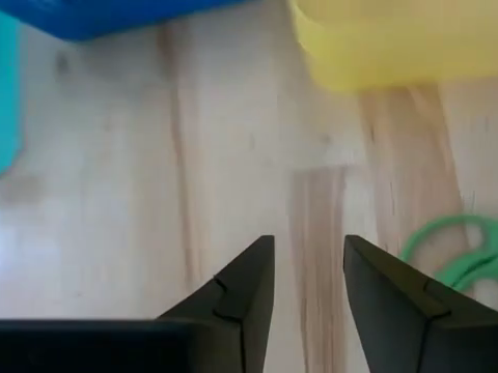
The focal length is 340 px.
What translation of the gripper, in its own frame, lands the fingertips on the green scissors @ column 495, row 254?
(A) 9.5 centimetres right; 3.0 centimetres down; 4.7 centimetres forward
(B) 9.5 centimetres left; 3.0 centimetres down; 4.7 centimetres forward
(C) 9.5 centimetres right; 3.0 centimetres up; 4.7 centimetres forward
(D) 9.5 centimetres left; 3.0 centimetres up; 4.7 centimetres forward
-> (A) 9.5 centimetres right; 3.0 centimetres down; 4.7 centimetres forward
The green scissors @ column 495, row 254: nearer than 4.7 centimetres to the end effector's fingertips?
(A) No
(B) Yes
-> (A) No
